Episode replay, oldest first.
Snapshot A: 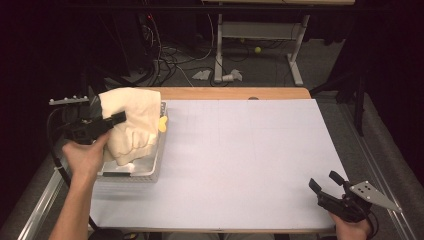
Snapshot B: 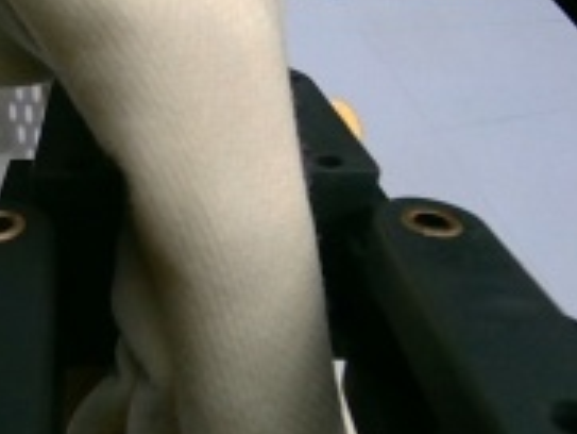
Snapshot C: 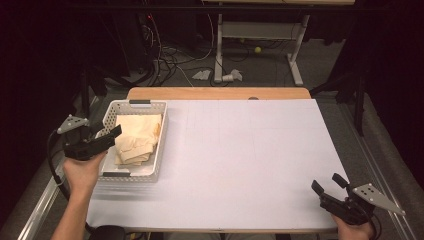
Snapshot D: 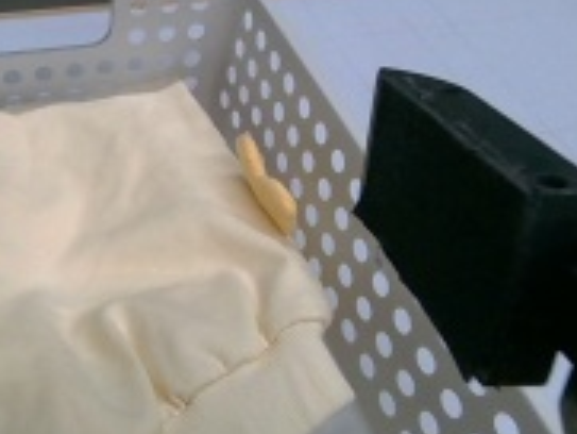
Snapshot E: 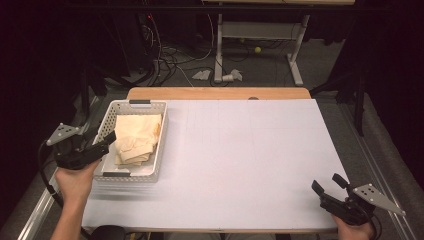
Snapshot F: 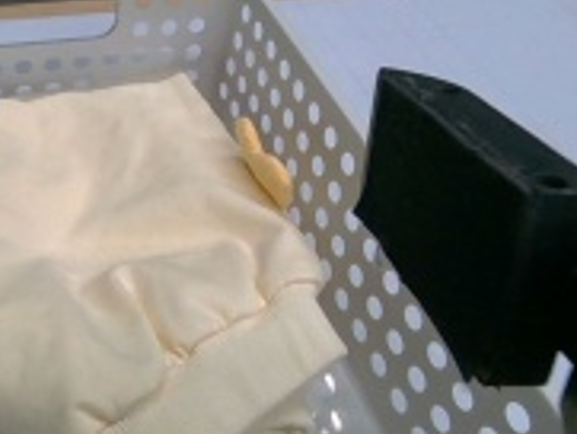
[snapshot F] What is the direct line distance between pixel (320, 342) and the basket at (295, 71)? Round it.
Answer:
12 cm.
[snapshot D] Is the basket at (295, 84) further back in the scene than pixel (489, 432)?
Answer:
Yes.
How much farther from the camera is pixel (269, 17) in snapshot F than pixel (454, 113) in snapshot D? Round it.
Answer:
21 cm.
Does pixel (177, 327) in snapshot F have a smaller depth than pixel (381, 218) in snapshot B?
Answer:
No.
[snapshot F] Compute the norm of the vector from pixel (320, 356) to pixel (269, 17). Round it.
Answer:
15 cm.
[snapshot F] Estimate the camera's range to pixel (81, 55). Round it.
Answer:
32 cm.
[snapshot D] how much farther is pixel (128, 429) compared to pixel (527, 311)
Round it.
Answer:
10 cm.
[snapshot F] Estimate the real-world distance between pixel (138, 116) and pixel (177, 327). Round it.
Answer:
12 cm.
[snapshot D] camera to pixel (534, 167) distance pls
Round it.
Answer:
9 cm.
